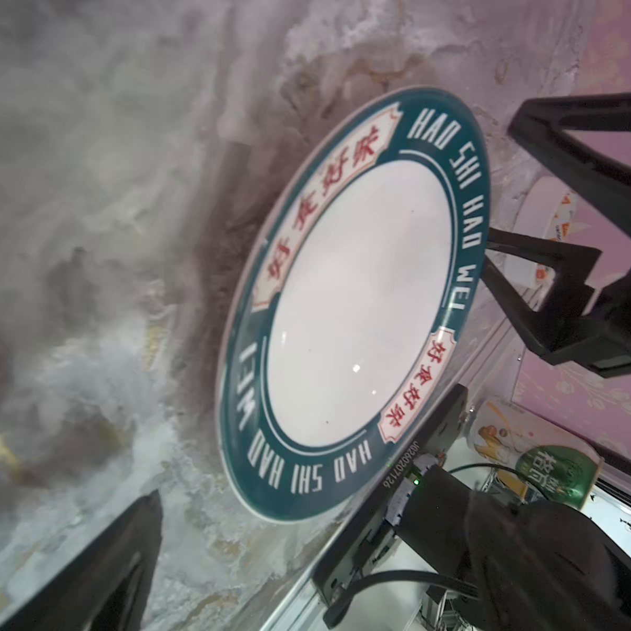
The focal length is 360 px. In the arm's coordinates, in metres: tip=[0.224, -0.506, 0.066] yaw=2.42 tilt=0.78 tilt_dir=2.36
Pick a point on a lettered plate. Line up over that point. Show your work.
Lettered plate: pixel (351, 305)
Where the gripper would land: (231, 432)
Error right in the image: about 0.069 m
Error up in the image: about 0.015 m
Image right, in the arm's axes = (cos(yaw), sin(yaw)) = (cos(2.42), sin(2.42)) = (-0.751, 0.661)
Image up, in the arm's axes = (-sin(yaw), cos(yaw)) = (-0.661, -0.751)
Move = error right * image right + error up * image up = 0.069 * (-0.751, 0.661) + 0.015 * (-0.661, -0.751) = (-0.062, 0.034) m
New position = tip + move = (0.224, -0.506) + (-0.062, 0.034) = (0.162, -0.472) m
Length of the move = sqrt((-0.062)^2 + 0.034^2) = 0.071 m
Lined up before the move (within 0.02 m)? 0.071 >= 0.02, so no
